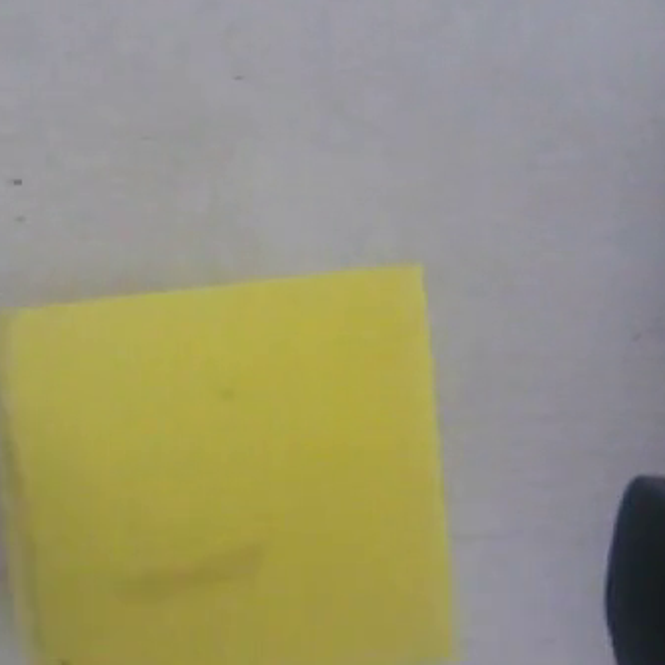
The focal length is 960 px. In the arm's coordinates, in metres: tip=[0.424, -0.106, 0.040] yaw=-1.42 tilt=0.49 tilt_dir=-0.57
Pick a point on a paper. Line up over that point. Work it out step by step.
Paper: pixel (223, 476)
Where the gripper would land: (262, 568)
Offset right in the image ≈ -0.005 m
Offset up in the image ≈ 0.012 m
Image right, in the arm's axes = (cos(yaw), sin(yaw)) = (cos(-1.42), sin(-1.42)) = (0.150, -0.989)
Image up, in the arm's axes = (-sin(yaw), cos(yaw)) = (0.989, 0.150)
Move = offset right * image right + offset up * image up = -0.005 * (0.150, -0.989) + 0.012 * (0.989, 0.150) = (0.011, 0.007) m
Goal = tip + move = (0.424, -0.106) + (0.011, 0.007) = (0.435, -0.099) m
Length of the move = sqrt(0.011^2 + 0.007^2) = 0.013 m
Lined up before the move (within 0.02 m)? 0.013 < 0.02, so yes
